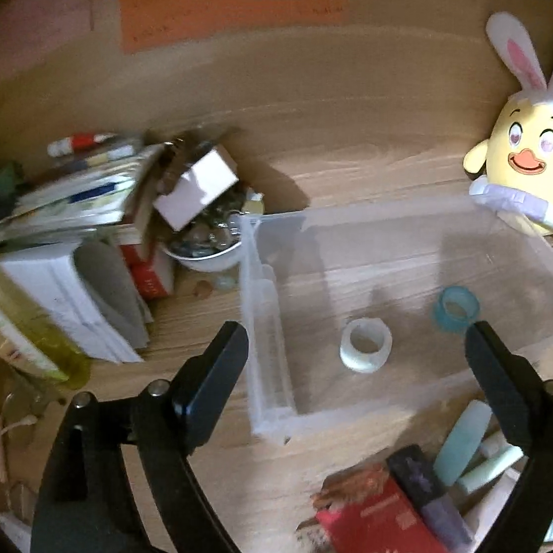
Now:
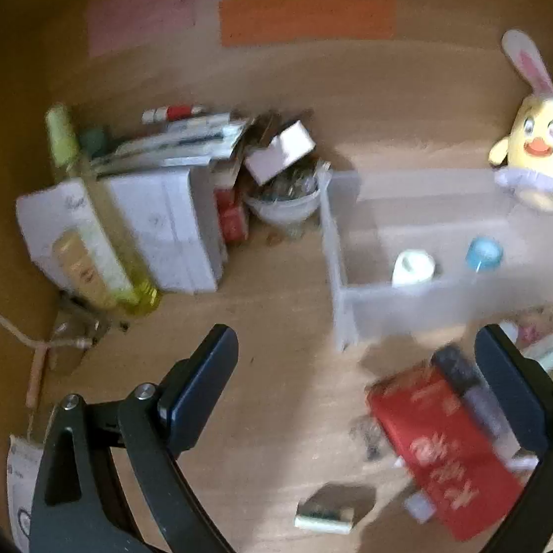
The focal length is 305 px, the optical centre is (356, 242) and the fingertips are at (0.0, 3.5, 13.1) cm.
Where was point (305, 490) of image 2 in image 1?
out of view
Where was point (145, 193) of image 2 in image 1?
[38, 274]
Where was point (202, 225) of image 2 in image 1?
[106, 303]
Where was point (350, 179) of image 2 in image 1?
[284, 220]
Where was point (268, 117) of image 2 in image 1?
[182, 140]
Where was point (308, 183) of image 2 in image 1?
[232, 227]
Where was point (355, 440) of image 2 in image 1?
[304, 548]
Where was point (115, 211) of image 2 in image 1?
[18, 292]
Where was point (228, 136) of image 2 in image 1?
[119, 190]
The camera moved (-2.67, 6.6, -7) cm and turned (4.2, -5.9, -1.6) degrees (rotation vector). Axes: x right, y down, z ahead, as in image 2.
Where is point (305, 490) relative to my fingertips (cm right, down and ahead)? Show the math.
In image 1: out of view, so can't triangulate
Depth: about 15.3 cm
Right of the camera: about -3.4 cm
Down from the camera: about 16.8 cm
Offset = (right, down, depth) - fingertips = (-3.4, 16.8, 15.3) - (0.0, 3.5, 13.1) = (-3.4, 13.3, 2.2) cm
Is that point where the fingertips would close? no
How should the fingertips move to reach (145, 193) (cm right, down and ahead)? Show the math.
In image 1: (38, 274)
Lens distortion: too large to triangulate
Depth: about 20.5 cm
Right of the camera: about -17.3 cm
Down from the camera: about -4.0 cm
Offset = (right, down, depth) - fingertips = (-17.3, -4.0, 20.5) - (0.0, 3.5, 13.1) = (-17.3, -7.5, 7.4) cm
Is that point where the fingertips would close? no
